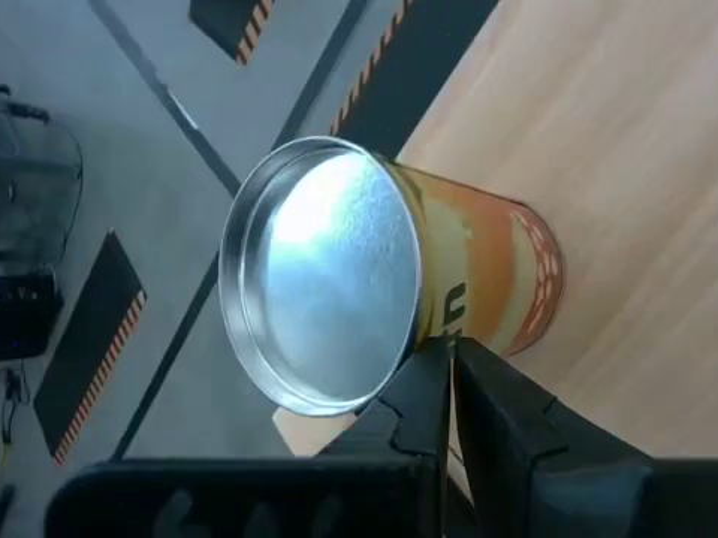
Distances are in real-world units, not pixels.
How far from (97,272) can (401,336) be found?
9.336ft

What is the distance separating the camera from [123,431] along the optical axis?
2466mm

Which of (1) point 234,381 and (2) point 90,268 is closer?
(1) point 234,381

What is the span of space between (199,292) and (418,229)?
2033mm

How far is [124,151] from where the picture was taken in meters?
2.440

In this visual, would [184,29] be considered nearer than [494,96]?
No

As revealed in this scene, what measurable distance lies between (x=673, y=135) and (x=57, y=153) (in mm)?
3378

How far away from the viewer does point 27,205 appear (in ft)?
9.980

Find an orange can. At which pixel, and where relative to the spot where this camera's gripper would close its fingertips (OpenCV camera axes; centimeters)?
(389, 277), offset (-1.3, -1.8, 1.5)

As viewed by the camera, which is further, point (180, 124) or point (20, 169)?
point (20, 169)

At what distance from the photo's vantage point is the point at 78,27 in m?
2.733

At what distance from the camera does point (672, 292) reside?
0.148 m

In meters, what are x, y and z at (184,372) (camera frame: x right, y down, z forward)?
(-0.726, 0.438, 2.110)

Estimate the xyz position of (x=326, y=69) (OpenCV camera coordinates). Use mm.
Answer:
(-100, -641, 1577)

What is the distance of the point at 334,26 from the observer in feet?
5.079

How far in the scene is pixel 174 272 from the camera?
2165mm

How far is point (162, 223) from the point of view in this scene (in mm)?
2226
